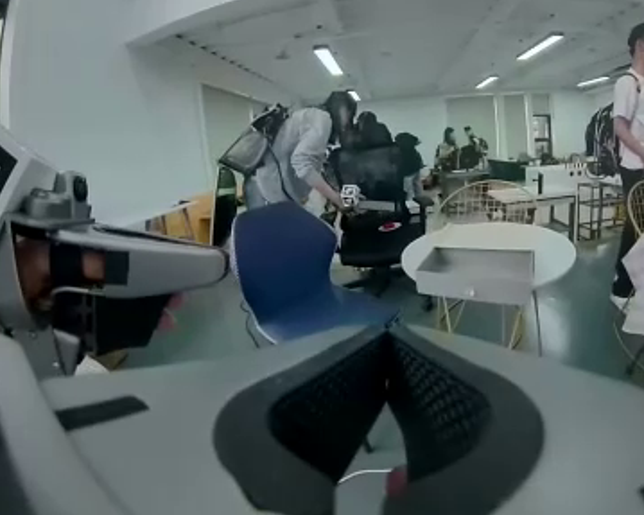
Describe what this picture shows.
A gripper's view of a bright, open room with a blue chair, a round white table holding a grey tray-like box, and several people in the background.
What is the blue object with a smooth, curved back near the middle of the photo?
A chair
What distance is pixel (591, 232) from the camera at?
1.92 metres
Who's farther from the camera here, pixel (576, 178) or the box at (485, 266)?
pixel (576, 178)
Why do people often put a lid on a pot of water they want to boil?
The lid traps heat, so the water boils faster.
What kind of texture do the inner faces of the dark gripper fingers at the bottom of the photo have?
They have a grid-like texture of small raised or recessed cells.
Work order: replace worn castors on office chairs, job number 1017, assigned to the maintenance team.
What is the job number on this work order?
1017
